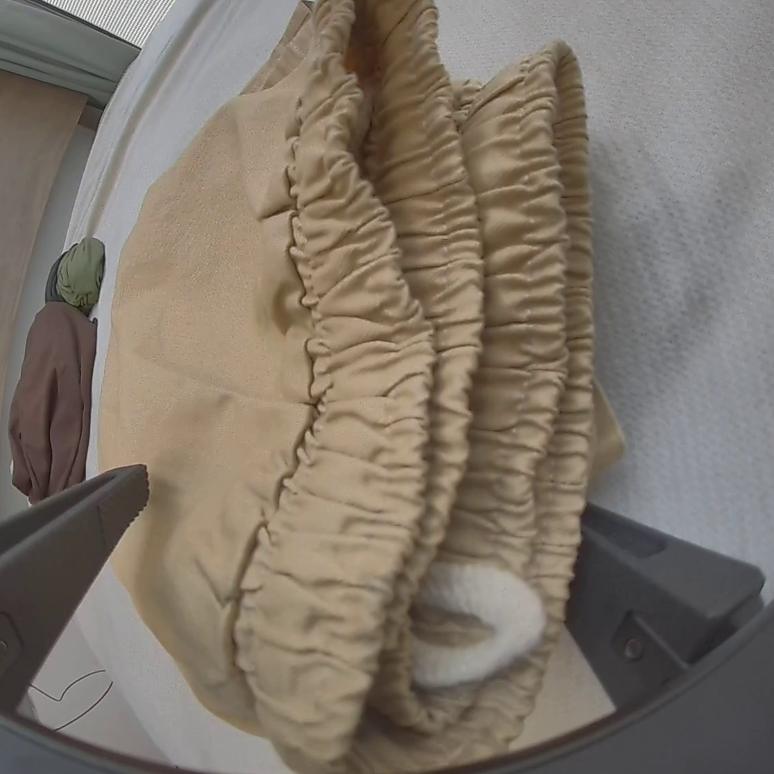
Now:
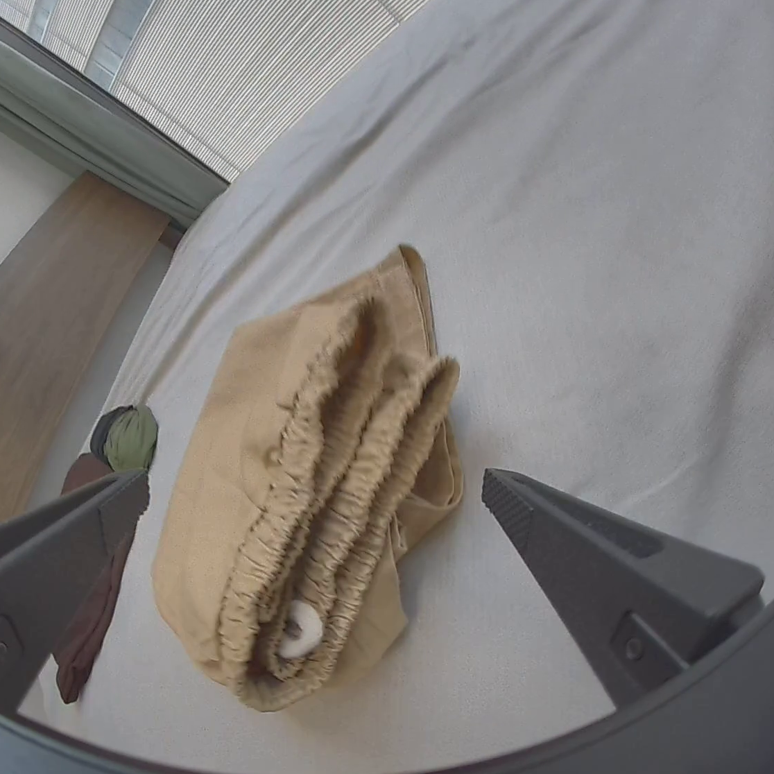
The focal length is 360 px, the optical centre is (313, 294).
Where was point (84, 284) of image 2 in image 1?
[12, 177]
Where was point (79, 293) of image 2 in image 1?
[9, 187]
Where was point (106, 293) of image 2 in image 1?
[36, 181]
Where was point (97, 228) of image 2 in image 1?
[14, 121]
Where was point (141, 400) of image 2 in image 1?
[86, 242]
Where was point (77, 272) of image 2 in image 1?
[2, 167]
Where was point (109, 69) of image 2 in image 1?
out of view
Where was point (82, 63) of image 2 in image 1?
out of view
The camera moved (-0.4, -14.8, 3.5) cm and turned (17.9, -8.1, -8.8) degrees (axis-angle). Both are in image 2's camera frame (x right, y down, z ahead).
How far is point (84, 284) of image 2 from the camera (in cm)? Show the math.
Match in image 1: (12, 177)
Lens distortion: too large to triangulate
Estimated depth ≈ 104.0 cm
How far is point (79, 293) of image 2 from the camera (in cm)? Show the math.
Match in image 1: (9, 187)
Lens distortion: too large to triangulate
Estimated depth ≈ 101.5 cm
